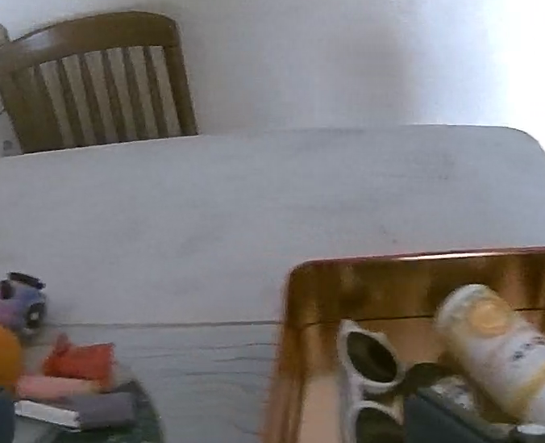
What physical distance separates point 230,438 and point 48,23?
1.166 metres

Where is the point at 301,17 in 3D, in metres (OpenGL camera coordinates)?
(0.064, 0.419, -1.190)

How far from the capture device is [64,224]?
55.7cm

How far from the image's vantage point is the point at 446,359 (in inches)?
13.50

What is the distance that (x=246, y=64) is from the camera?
126.1 centimetres

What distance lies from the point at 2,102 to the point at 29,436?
1068 millimetres

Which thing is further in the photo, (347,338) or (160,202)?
(160,202)

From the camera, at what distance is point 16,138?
128.9cm

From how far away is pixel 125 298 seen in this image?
45.4cm

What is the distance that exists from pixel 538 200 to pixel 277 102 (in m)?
0.886

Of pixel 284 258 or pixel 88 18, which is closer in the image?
pixel 284 258

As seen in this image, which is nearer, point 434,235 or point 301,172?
point 434,235

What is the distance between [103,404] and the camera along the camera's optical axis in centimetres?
34.9

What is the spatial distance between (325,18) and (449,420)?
1176 mm

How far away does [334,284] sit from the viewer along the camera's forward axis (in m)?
0.367

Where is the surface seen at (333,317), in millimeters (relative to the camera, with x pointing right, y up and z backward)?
(40, -61, -384)

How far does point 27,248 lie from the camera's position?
21.02 inches
